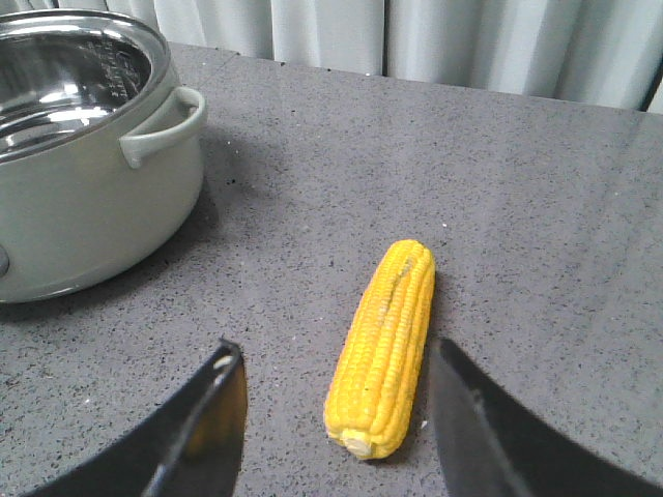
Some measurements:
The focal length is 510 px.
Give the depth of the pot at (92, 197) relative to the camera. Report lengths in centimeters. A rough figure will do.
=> about 33 centimeters
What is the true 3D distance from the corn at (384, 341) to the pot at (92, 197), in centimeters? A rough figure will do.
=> about 21 centimeters
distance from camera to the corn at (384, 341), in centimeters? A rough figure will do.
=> about 30 centimeters
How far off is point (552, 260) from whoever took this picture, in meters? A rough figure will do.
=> about 0.41 meters
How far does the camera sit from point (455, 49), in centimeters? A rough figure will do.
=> about 62 centimeters
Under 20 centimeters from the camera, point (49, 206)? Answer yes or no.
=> no
